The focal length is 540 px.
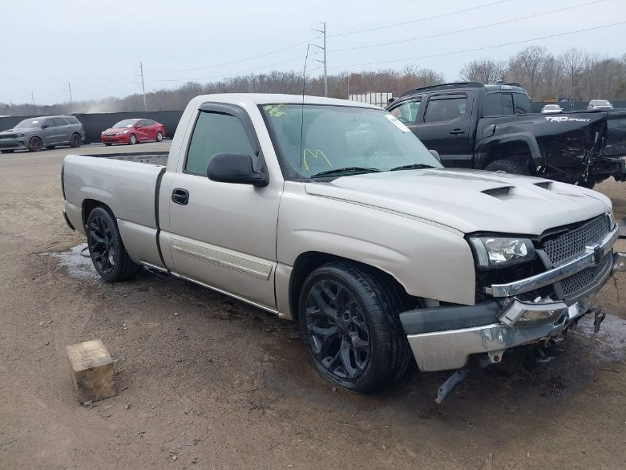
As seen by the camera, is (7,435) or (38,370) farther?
(38,370)

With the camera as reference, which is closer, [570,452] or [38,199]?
[570,452]

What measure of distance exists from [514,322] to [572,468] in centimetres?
74

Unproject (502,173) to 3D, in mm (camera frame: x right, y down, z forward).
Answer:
(1469, -474, 4137)

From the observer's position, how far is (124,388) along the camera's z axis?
3.46m

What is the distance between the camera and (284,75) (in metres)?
6.50

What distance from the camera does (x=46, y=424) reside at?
121 inches

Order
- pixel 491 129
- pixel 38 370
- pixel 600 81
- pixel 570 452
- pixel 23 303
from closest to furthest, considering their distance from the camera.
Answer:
pixel 570 452
pixel 38 370
pixel 23 303
pixel 491 129
pixel 600 81

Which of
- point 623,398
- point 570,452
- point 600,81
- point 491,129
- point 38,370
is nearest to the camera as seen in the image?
point 570,452

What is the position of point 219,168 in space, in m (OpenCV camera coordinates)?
(-0.59, -0.42, 3.43)

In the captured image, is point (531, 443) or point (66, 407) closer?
point (531, 443)

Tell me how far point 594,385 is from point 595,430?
52 centimetres

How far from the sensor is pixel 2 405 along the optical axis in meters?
3.31

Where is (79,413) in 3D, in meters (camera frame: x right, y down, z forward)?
(-1.37, 1.05, 3.20)

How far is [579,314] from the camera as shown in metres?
2.95

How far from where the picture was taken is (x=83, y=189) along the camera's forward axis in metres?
5.59

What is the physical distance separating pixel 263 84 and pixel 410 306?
457 centimetres

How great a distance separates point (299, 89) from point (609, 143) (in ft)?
16.1

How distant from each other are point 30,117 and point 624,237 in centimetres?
2841

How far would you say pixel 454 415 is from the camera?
3041 mm

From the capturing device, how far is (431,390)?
333cm

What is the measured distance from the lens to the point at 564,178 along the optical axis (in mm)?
7781

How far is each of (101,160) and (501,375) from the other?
4.27 m
